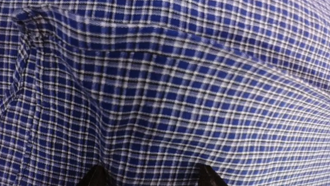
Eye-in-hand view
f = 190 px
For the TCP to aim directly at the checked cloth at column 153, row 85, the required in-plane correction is 0 mm to the right and 47 mm up.
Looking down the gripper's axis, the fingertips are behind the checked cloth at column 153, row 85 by 14 mm.
